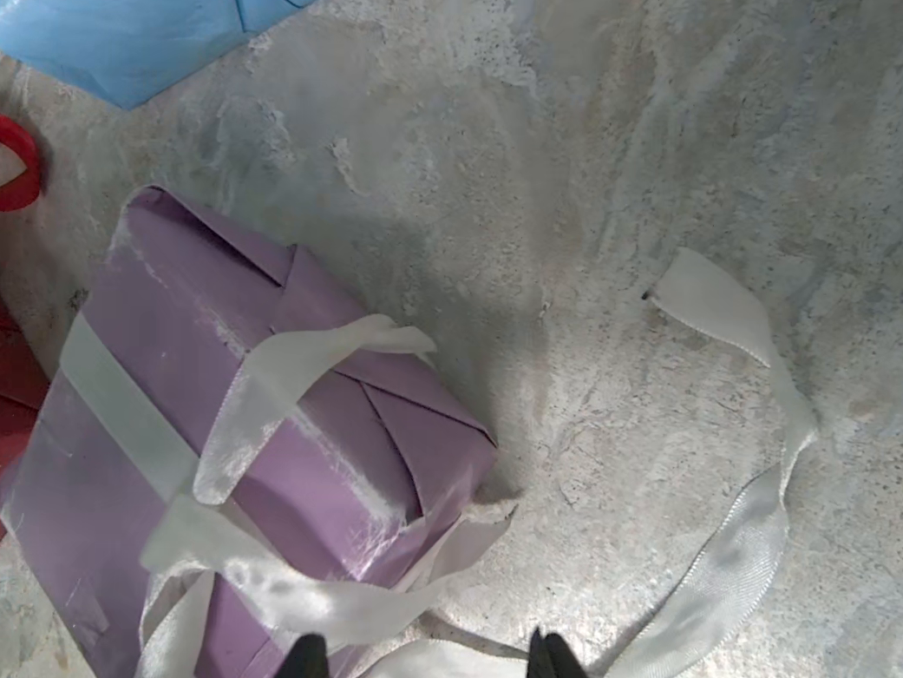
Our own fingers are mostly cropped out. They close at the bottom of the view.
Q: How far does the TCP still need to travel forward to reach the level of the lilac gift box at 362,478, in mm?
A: 59 millimetres
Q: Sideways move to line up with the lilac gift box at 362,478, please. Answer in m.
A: Left 0.015 metres
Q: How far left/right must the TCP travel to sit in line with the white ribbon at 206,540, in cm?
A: Left 5.9 centimetres
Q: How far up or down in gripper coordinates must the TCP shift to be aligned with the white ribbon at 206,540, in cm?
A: Down 3.3 centimetres
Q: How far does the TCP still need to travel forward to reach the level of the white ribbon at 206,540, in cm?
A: 5.9 centimetres
